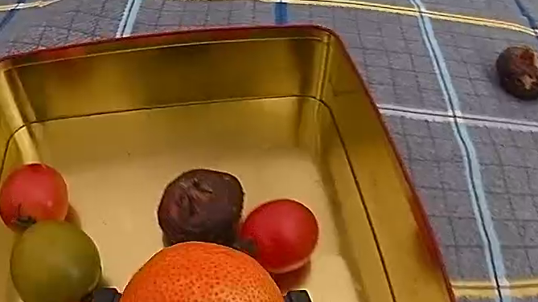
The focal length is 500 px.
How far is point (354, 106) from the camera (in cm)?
21.2
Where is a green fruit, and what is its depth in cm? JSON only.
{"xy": [56, 266], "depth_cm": 17.3}
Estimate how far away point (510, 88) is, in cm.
26.1
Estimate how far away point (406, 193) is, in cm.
16.8
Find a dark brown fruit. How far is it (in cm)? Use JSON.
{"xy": [199, 207], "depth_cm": 19.8}
